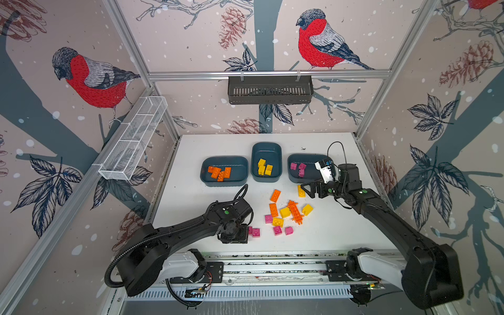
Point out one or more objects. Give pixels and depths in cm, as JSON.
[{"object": "yellow lego upright", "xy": [269, 168], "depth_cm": 105.8}, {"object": "pink lego", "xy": [302, 166], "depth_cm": 106.4}, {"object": "orange fence lego piece", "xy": [297, 216], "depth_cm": 88.1}, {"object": "orange long lego", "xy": [276, 194], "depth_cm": 96.8}, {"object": "yellow square lego", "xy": [284, 213], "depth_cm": 89.3}, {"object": "white wire mesh shelf", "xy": [132, 135], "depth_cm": 81.2}]
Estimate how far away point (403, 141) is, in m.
0.890
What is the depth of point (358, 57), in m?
0.925
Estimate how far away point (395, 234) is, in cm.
47.9
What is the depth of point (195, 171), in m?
1.062
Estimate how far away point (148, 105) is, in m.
0.941
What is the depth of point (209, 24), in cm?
82.3
